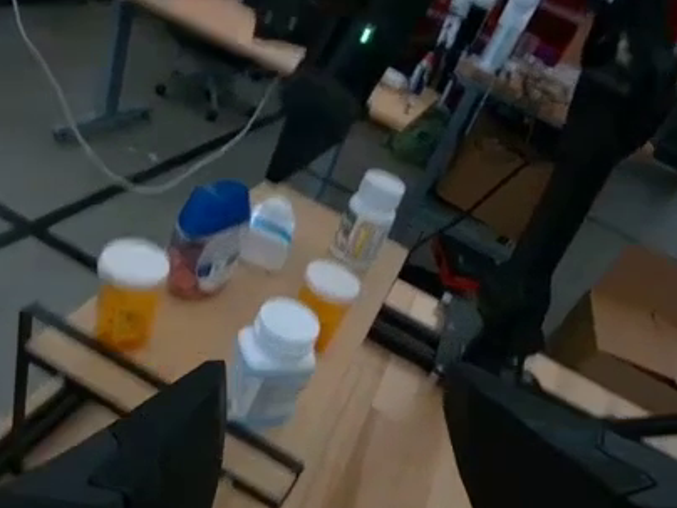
Is the gripper pointing at the white bottle at pixel x=270, y=368 tightly enough, meaning within 4.7 cm? Answer yes or no.
Answer: No
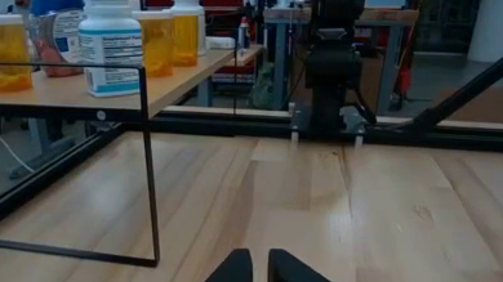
Is the gripper pointing at the white bottle at pixel x=108, y=28 tightly enough, meaning within 5 cm? Answer yes or no.
Answer: No
